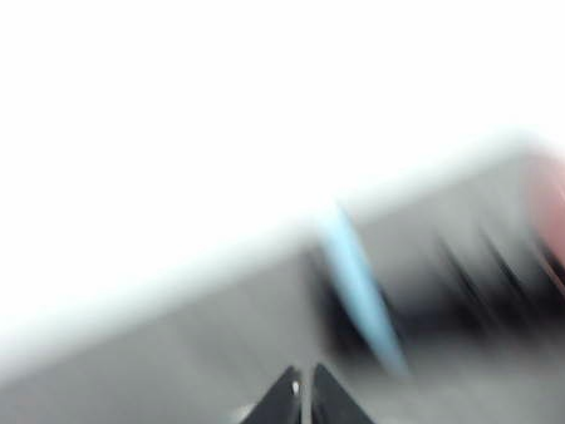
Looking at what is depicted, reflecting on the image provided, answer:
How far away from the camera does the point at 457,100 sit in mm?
1011

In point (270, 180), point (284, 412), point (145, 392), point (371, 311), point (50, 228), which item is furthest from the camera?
point (270, 180)

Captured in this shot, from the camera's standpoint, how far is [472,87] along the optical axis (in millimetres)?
995

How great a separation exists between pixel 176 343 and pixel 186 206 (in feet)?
0.672

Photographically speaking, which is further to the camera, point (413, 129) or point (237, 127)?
point (413, 129)

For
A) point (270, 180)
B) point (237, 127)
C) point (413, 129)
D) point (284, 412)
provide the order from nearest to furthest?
point (284, 412) < point (237, 127) < point (270, 180) < point (413, 129)

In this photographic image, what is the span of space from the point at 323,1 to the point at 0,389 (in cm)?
63.6

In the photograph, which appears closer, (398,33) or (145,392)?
(145,392)

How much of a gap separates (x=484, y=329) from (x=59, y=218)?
0.564 meters

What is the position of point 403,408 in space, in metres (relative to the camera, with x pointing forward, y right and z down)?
(0.643, 0.140, 0.227)

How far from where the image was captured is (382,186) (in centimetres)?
100.8

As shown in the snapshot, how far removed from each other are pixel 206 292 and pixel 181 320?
2.31 inches

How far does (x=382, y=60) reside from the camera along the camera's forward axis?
2.879 ft

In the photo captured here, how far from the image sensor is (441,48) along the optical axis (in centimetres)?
90.9

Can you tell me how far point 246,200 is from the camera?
901 millimetres

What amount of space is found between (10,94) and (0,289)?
259 millimetres

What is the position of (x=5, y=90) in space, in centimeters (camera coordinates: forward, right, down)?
(63.8, -29.4, -12.8)

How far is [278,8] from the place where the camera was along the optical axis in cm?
75.4

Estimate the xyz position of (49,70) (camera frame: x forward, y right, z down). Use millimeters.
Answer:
(652, -254, -154)

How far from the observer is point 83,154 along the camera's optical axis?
72.7 centimetres

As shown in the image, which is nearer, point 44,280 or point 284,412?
point 284,412

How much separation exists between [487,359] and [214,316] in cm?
36.4

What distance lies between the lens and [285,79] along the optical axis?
808mm
